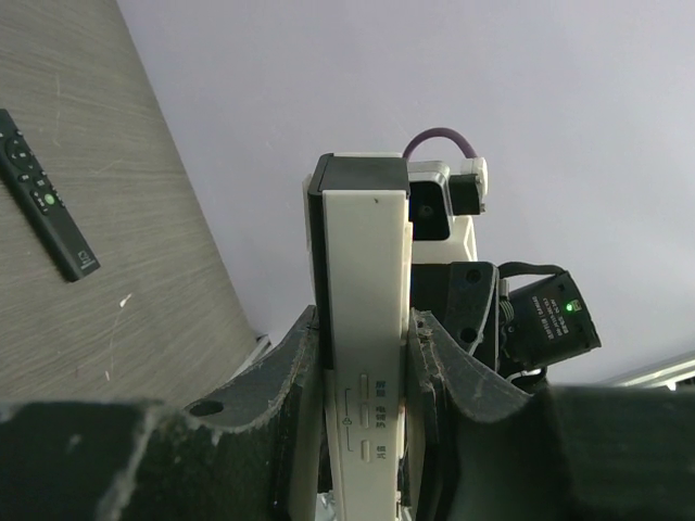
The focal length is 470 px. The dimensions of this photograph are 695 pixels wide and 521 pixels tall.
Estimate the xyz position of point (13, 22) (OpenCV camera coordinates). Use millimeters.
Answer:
(-327, -235, 482)

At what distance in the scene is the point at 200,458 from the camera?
0.045 metres

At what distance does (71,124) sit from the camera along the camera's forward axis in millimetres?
512

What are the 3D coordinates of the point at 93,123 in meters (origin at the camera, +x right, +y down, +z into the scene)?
(-0.290, -0.158, 0.558)

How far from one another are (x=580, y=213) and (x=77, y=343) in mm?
723

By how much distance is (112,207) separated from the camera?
53.2 cm

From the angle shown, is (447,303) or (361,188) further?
(447,303)

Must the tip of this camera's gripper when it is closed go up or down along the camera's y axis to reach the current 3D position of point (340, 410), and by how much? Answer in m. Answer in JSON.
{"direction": "down", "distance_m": 0.024}

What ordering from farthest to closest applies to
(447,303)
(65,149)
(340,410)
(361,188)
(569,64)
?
(569,64)
(65,149)
(447,303)
(340,410)
(361,188)

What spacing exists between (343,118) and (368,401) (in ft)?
2.257

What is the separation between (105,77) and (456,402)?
27.11 inches

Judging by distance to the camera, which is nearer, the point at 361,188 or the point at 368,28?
the point at 361,188

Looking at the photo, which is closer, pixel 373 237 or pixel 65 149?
pixel 373 237

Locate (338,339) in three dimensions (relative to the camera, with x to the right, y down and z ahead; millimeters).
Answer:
(-2, 20, 119)

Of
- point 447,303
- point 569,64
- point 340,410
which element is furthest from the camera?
point 569,64

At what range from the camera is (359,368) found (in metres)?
0.124

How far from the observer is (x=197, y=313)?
0.631 metres

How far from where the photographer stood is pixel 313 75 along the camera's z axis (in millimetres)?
757

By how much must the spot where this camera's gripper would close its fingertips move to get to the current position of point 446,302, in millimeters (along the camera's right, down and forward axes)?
(44, 3, 92)

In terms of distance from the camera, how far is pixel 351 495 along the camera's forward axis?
0.153 metres

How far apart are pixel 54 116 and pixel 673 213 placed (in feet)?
2.889

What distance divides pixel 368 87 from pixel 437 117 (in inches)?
4.75

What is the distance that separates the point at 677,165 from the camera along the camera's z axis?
730mm

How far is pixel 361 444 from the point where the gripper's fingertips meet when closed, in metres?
0.038

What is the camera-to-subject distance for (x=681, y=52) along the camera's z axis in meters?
0.703

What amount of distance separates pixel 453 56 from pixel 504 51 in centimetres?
8.2

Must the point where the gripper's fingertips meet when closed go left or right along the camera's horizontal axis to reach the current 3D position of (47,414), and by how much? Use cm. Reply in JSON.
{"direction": "left", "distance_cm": 2.9}
